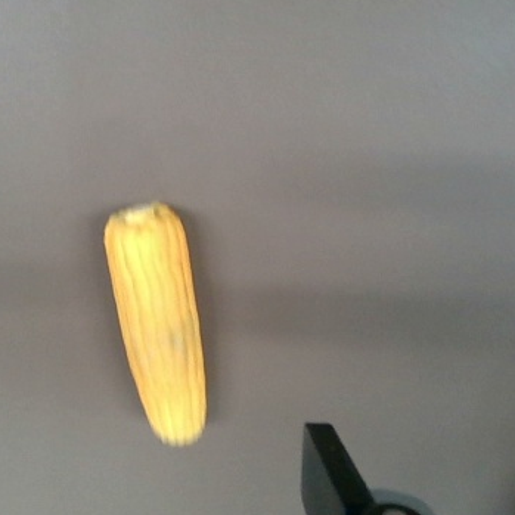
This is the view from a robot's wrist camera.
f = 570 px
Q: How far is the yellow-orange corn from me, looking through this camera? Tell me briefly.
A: Depth: 329 mm.
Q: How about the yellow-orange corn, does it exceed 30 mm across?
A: yep
